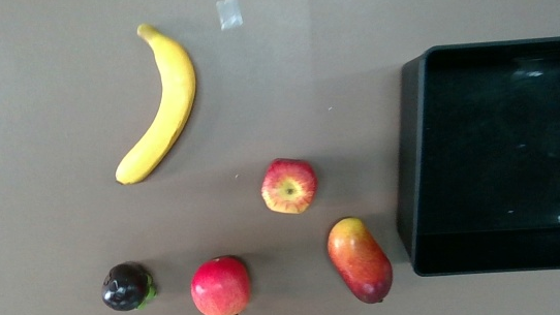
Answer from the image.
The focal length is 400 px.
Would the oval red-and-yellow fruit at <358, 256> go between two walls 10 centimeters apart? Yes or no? Yes
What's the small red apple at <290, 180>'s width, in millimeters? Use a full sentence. The physical width of the small red apple at <290, 180> comes out to 61 millimeters.
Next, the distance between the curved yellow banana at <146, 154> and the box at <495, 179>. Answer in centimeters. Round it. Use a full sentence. distance from the curved yellow banana at <146, 154> to the box at <495, 179> is roughly 44 centimeters
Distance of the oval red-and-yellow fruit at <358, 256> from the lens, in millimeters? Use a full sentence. The distance from the camera to the oval red-and-yellow fruit at <358, 256> is 498 millimeters.
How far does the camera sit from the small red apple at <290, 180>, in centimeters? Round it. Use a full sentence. In this image, the depth of the small red apple at <290, 180> is roughly 46 centimeters.
